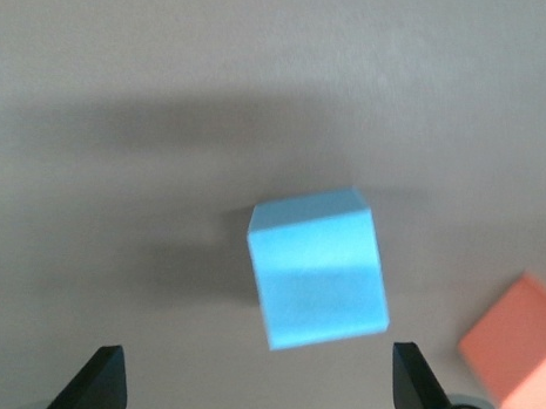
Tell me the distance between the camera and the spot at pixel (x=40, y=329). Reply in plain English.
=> The camera is 29.0 centimeters from the spot at pixel (x=40, y=329).
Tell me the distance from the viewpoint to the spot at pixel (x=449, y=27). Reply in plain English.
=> Somewhere near 23.8 centimeters.
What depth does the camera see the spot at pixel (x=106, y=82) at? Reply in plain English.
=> Somewhere near 25.2 centimeters.
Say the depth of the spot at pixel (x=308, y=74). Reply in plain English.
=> Approximately 24.7 centimeters.
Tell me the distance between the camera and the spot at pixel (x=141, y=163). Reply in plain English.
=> Close to 26.2 centimeters.
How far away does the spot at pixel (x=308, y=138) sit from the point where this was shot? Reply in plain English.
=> Somewhere near 25.6 centimeters.
